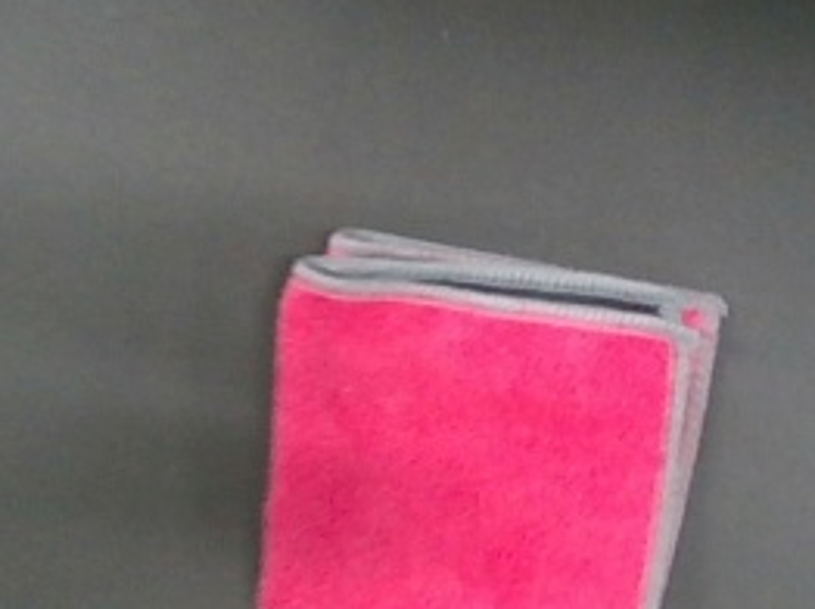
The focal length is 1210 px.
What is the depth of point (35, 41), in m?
0.361
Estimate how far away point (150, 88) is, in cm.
36.0
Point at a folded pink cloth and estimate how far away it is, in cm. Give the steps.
Position in the image: (483, 473)
Endpoints: (272, 420), (685, 496)
Size in pixels = sqrt((685 - 272)**2 + (496 - 420)**2) = 420 px
Physical size ~ 12.4 cm
Distance from the camera = focal length * physical size / size in pixels = 1210 * 12.4 / 420 = 35.7 cm
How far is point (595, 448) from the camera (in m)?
0.350
